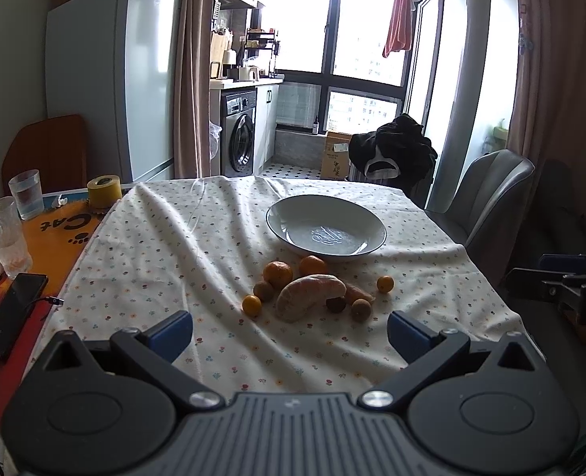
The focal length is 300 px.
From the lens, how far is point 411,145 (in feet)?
4.368

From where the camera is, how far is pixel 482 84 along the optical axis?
1.092m

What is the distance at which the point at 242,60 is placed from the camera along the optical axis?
2.631m

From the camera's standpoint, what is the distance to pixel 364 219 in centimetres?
55.2

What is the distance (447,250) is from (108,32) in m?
1.276

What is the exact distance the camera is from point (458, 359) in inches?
2.96

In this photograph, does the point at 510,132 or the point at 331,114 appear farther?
the point at 331,114

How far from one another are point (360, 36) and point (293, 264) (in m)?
2.892

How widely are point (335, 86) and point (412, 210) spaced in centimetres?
254.6

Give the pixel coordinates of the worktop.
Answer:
[144,256]

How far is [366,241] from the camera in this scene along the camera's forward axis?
1.676 feet

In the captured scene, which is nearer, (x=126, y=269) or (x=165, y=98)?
(x=126, y=269)

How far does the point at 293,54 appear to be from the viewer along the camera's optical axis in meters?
2.670

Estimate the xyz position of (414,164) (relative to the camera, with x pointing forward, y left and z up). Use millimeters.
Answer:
(1343, -601, 365)

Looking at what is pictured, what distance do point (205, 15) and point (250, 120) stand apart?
1103mm

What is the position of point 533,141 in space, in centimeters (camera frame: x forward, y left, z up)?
(97.8, -112.4, 45.4)

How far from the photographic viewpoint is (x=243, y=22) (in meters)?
2.424
